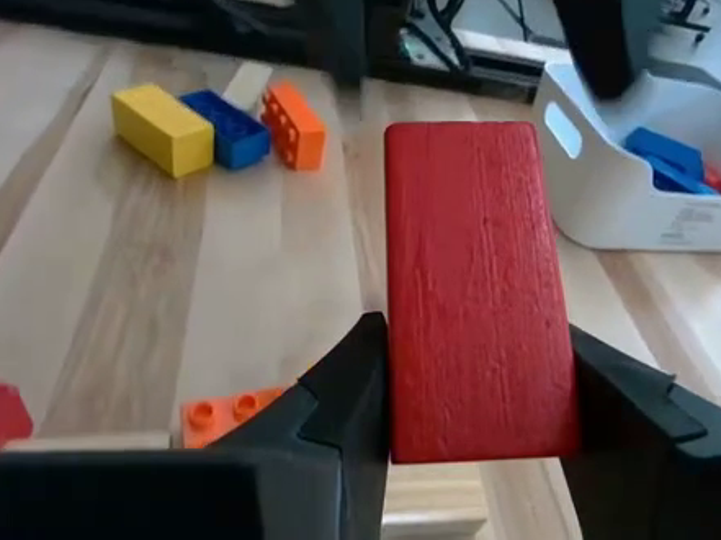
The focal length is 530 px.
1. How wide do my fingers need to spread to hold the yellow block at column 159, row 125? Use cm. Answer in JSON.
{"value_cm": 4.0}
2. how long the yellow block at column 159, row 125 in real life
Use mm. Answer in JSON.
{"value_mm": 69}
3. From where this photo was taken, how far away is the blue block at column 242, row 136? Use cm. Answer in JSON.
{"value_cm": 34.6}
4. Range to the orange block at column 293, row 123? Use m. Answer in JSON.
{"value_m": 0.352}
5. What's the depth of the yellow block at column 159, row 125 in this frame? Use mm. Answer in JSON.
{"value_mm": 314}
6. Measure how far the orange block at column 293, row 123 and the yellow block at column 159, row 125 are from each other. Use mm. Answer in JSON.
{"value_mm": 81}
